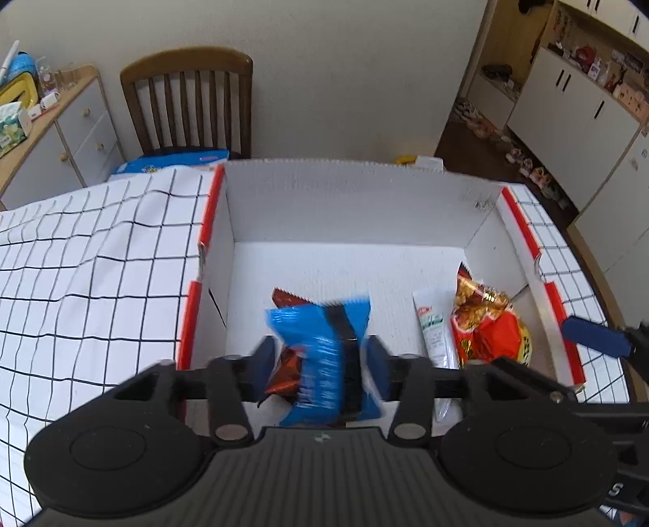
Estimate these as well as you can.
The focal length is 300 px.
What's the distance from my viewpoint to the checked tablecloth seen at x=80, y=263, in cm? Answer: 27.3cm.
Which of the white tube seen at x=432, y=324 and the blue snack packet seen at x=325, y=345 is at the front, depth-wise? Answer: The blue snack packet.
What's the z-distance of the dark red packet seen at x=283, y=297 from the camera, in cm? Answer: 23.5cm.
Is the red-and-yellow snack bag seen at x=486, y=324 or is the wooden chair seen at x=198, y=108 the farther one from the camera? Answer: The wooden chair.
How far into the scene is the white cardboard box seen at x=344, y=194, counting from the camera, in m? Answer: 0.267m.
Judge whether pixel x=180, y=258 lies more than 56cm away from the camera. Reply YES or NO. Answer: NO.
